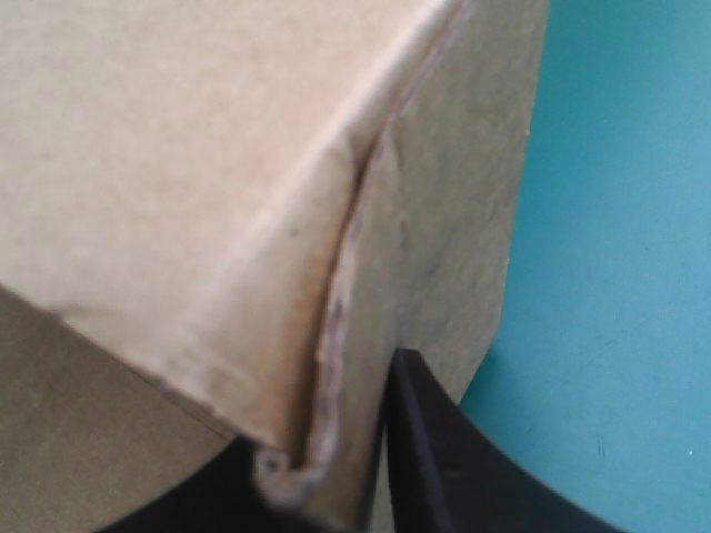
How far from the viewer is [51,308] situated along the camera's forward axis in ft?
0.222

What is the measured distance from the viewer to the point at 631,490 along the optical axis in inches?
8.27

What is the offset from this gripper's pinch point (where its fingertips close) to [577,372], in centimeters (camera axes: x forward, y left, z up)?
(11.5, -9.4, -2.5)

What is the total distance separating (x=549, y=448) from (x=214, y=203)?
20.1 cm

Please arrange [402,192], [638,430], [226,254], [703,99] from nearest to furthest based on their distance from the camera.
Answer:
[226,254], [402,192], [638,430], [703,99]

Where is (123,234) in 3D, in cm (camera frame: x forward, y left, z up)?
(7.2, 3.0, 0.1)

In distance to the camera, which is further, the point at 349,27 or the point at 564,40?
the point at 564,40

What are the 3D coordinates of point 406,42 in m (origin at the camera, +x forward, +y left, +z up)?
(0.085, -0.008, 0.031)

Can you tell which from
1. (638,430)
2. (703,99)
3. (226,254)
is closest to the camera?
(226,254)

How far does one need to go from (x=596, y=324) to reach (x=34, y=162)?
0.233m

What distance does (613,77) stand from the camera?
12.52 inches

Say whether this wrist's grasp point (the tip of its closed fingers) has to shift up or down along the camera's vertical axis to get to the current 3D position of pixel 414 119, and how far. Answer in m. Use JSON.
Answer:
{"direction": "up", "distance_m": 0.052}

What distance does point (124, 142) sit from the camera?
0.256ft

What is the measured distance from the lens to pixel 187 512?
6.2cm

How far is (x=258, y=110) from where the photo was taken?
8.0cm

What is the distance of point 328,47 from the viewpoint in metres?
0.085

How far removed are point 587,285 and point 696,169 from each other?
0.085m

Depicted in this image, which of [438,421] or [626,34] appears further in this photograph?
[626,34]

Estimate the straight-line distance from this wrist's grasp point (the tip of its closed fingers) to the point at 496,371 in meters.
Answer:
0.141

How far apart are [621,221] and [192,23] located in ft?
0.792

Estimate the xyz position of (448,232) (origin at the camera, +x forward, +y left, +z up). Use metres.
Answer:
(0.125, -0.021, 0.002)

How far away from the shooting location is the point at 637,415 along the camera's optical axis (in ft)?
0.734

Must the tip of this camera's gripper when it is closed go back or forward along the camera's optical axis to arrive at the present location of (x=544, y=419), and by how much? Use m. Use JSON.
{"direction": "forward", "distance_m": 0.109}

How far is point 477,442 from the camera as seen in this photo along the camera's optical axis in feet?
0.268

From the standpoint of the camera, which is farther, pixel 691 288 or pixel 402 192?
pixel 691 288
